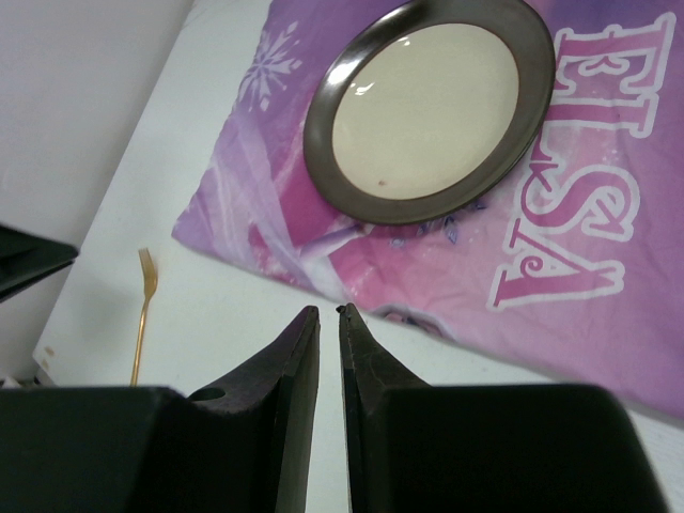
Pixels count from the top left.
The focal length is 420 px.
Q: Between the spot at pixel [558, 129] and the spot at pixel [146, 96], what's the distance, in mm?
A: It's about 634 mm.
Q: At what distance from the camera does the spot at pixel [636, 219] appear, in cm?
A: The spot at pixel [636, 219] sits about 26.8 cm away.
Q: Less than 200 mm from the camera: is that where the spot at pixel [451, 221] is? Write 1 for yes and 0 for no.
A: 0
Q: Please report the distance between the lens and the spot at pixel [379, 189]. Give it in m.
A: Roughly 0.370 m.
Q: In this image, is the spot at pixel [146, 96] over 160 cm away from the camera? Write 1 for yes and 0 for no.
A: 0
